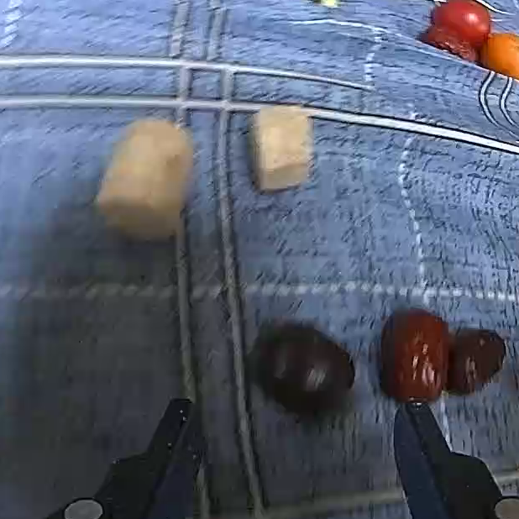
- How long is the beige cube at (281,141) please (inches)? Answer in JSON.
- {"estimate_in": 1.1}
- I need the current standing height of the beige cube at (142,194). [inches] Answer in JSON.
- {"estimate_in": 0.9}
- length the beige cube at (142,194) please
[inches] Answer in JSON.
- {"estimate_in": 1.4}
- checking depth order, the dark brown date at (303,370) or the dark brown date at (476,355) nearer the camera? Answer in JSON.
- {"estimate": "dark brown date at (303,370)"}
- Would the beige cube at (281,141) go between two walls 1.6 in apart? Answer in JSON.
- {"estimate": true}
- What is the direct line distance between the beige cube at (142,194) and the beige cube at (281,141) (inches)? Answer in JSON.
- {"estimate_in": 1.9}
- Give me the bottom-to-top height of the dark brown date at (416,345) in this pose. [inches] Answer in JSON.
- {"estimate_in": 0.6}
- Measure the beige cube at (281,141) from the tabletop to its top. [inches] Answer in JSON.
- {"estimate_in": 1.0}
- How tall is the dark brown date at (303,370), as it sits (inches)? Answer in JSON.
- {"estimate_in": 0.6}
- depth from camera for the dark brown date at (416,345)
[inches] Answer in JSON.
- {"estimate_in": 6.0}
